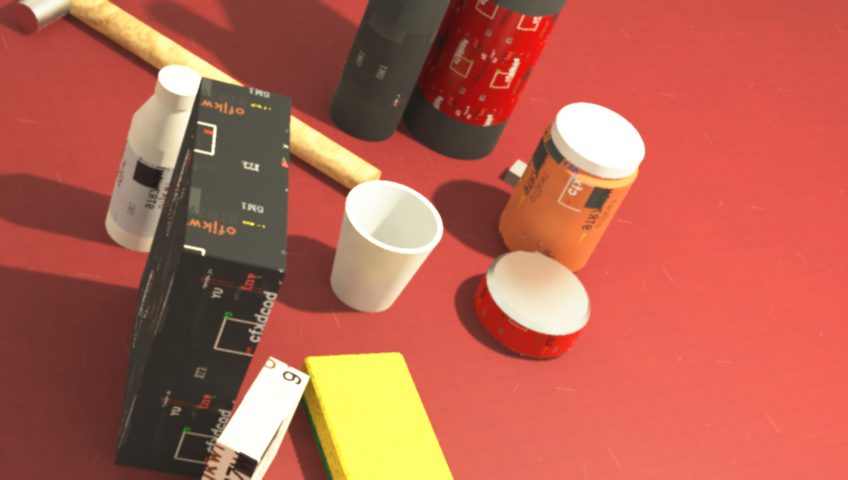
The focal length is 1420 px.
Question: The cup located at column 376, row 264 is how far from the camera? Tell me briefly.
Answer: The camera is 100.5 centimeters from the cup located at column 376, row 264.

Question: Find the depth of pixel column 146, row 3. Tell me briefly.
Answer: Pixel column 146, row 3 sits about 122.6 centimeters away.

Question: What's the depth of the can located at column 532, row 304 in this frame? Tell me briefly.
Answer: The depth is 106.2 centimeters.

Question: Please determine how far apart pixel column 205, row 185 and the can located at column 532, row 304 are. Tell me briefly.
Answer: About 34.3 centimeters.

